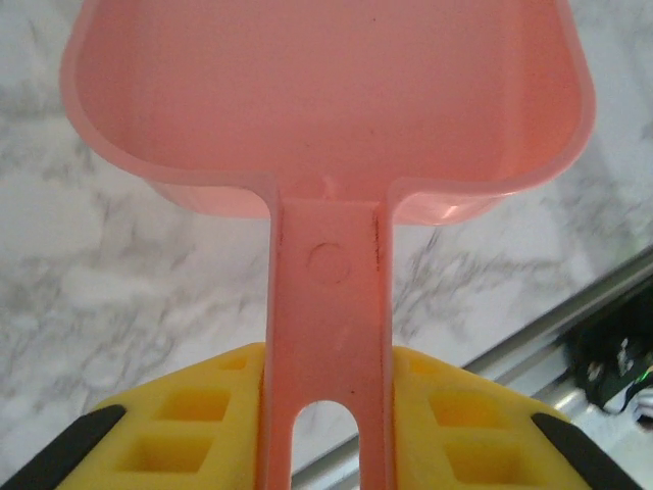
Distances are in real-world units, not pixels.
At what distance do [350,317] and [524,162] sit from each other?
0.074 m

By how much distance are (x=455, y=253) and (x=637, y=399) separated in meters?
0.254

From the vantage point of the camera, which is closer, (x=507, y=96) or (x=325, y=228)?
(x=325, y=228)

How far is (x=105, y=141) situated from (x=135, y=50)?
0.053m

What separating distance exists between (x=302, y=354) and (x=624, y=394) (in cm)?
40.0

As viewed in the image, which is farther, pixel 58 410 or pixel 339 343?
pixel 58 410

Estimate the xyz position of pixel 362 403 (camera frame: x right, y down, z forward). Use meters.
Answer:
(0.008, 0.032, 0.081)

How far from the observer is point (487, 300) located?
0.290 metres

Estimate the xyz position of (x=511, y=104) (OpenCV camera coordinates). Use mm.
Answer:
(61, -45, 129)

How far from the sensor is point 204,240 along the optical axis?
211mm

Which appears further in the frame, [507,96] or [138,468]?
[507,96]

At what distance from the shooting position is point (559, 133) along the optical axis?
0.105 metres

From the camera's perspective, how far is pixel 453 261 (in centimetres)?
27.8

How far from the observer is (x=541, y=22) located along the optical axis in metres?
0.123

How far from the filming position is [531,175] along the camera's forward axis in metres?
0.091

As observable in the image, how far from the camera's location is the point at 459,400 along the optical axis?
0.073m

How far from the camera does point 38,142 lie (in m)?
0.181
